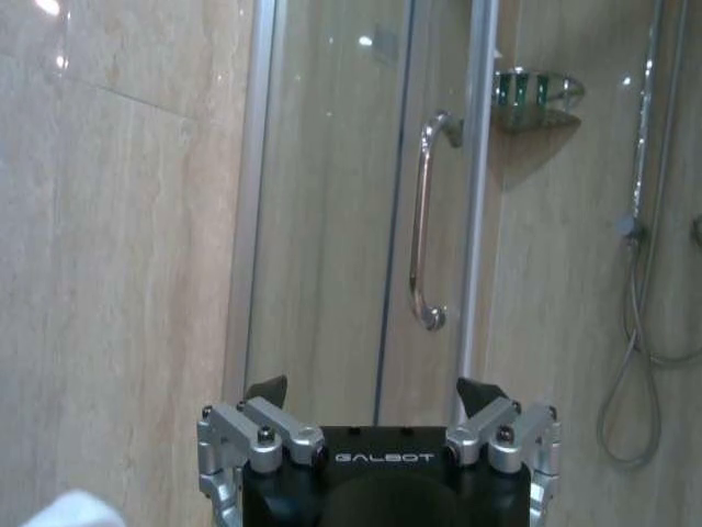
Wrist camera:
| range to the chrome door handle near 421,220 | 32.6 cm |
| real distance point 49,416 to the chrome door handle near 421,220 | 57.6 cm |
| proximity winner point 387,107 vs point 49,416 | point 387,107 |
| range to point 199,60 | 59.8 cm |
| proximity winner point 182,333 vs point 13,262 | point 13,262 |
